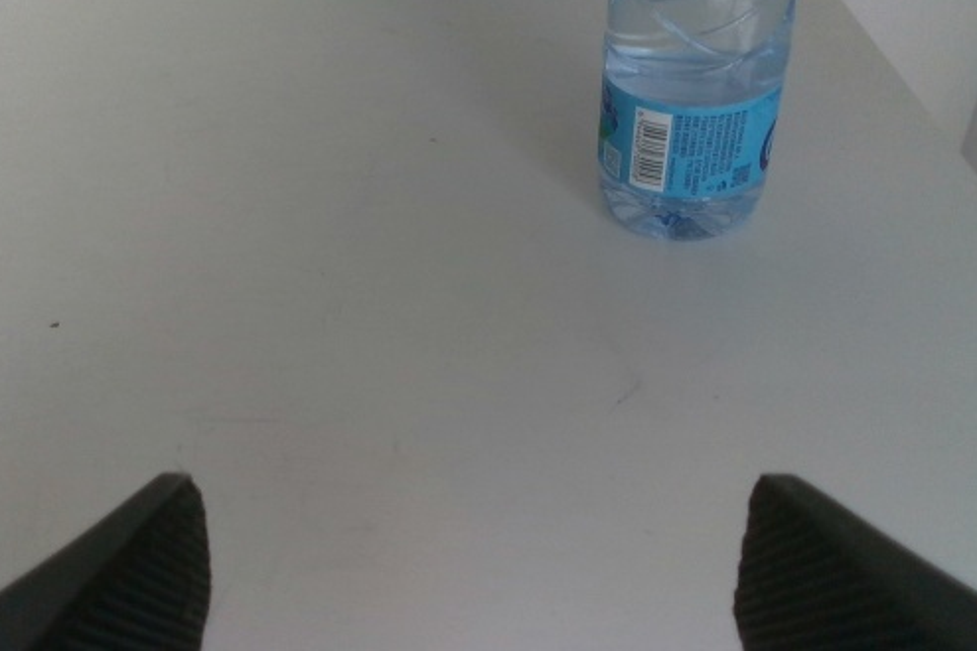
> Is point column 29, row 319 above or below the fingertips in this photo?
Above
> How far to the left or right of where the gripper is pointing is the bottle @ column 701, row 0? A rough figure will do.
Right: 8 cm
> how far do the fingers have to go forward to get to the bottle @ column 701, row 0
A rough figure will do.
About 21 cm
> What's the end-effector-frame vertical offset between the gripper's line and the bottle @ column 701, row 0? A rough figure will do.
Up: 6 cm
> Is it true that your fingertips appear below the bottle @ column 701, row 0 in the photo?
Yes
